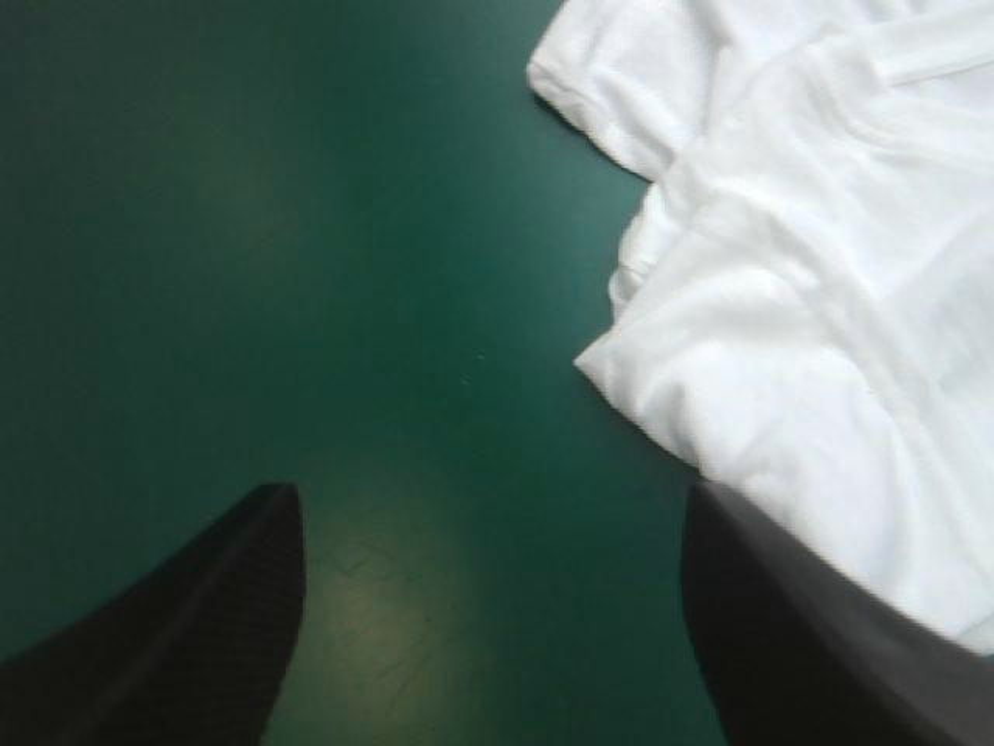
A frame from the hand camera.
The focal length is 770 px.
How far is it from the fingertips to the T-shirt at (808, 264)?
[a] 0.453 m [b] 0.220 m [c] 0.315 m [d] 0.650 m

b

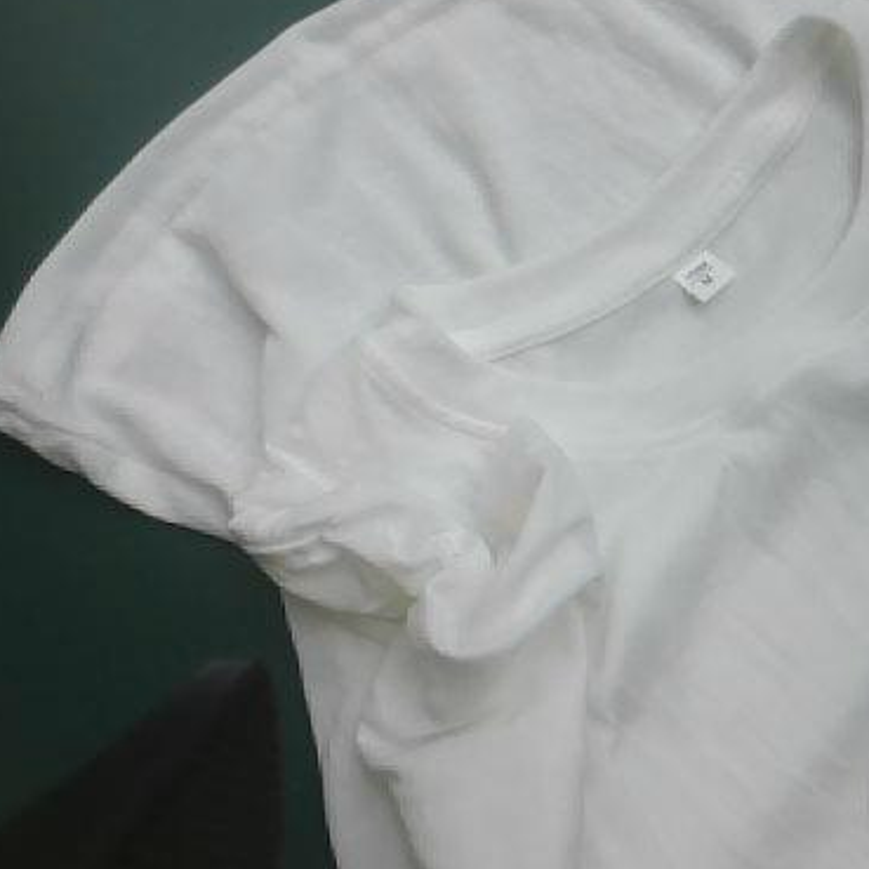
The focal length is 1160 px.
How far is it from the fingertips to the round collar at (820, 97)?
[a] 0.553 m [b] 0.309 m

b

